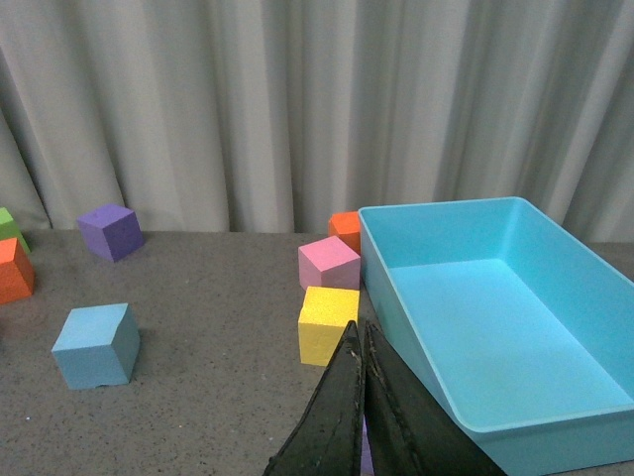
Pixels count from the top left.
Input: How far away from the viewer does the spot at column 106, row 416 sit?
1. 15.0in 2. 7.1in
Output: 1. 15.0in
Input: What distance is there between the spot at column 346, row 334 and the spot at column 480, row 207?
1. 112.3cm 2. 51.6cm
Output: 2. 51.6cm
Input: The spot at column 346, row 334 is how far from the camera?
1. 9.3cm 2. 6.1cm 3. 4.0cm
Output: 1. 9.3cm
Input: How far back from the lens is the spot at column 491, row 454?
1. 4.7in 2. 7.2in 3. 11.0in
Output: 3. 11.0in
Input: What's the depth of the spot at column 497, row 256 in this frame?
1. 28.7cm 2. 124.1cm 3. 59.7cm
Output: 3. 59.7cm
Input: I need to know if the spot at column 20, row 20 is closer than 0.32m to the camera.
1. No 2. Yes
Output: 1. No
